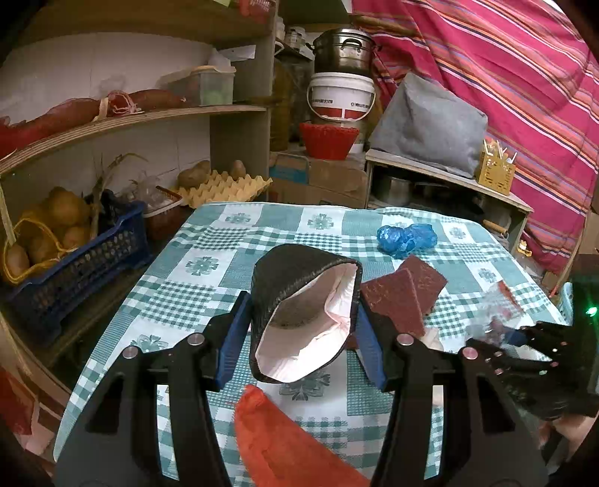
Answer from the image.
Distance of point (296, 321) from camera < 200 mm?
yep
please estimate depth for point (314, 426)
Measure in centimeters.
Somewhere near 14.0 cm.
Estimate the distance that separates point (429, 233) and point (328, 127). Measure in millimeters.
556 mm or so.
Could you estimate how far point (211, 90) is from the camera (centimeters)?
The camera is 51.1 cm from point (211, 90).
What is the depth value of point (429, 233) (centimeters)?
I'd estimate 36.3 cm.
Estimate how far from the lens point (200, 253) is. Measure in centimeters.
Looks like 33.7 cm.
